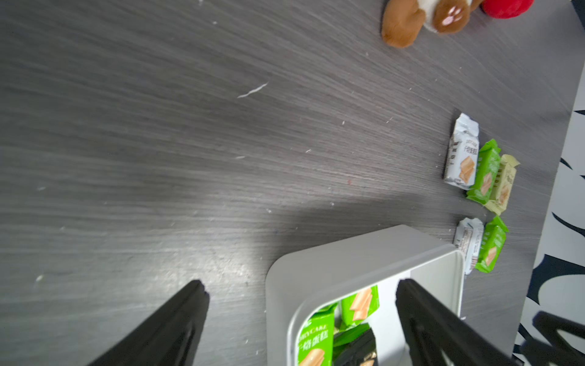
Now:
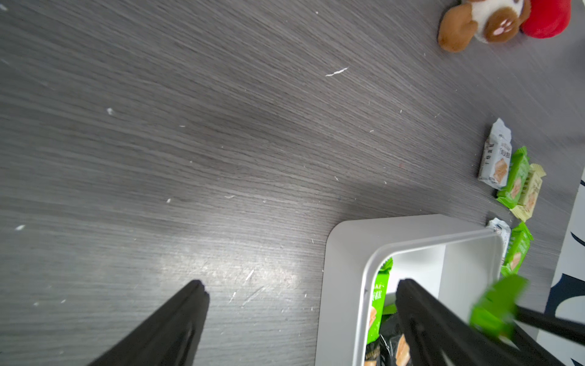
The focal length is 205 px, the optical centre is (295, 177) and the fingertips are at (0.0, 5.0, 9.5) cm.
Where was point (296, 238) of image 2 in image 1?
[227, 285]
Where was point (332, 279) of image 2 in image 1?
[271, 325]
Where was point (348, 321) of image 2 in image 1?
out of view
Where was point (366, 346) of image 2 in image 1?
out of view
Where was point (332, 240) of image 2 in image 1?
[270, 279]
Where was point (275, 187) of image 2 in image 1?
[188, 235]
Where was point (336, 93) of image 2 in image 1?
[256, 115]
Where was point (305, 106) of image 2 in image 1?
[215, 137]
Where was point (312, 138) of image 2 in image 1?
[230, 172]
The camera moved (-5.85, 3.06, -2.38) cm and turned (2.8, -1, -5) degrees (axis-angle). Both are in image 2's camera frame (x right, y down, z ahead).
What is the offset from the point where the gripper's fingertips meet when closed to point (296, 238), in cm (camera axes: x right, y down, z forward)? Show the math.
Same point in image 1: (227, 285)
Lens distortion: small
Corrected for the turn = (227, 285) rotated by (-2.8, 1, 5) degrees = (219, 291)
Parallax in x = 219 − 296 = -77 px
Pixels from centre = 219 − 295 = -76 px
Depth = (focal length × move right − pixels from centre × move ahead) / parallax = (205 × (-5.85) − (-76) × (-2.38)) / (-77) = (-1199.25 − 180.88) / (-77) = -1380.13 / (-77) = 17.9 cm
Right of the camera ≈ 0.1 cm
Down from the camera ≈ 5.0 cm
From the fingertips = (right, down, depth) − fingertips = (0.1, 5.0, 17.9) − (0.0, 5.0, 9.5) = (0.1, 0.0, 8.4) cm
Between the fingers? no
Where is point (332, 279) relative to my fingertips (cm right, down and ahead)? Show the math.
Same point in image 1: (271, 325)
Lens distortion: small
Corrected for the turn = (271, 325) rotated by (-2.8, 1, 5) degrees = (260, 338)
Parallax in x = 260 − 332 = -72 px
Pixels from centre = 260 − 295 = -35 px
Depth = (focal length × move right − pixels from centre × move ahead) / parallax = (205 × (-5.85) − (-35) × (-2.38)) / (-72) = (-1199.25 − 83.3) / (-72) = -1282.55 / (-72) = 17.8 cm
Right of the camera ≈ 3.3 cm
Down from the camera ≈ 8.3 cm
From the fingertips = (right, down, depth) − fingertips = (3.3, 8.3, 17.8) − (0.0, 5.0, 9.5) = (3.3, 3.3, 8.3) cm
Between the fingers? no
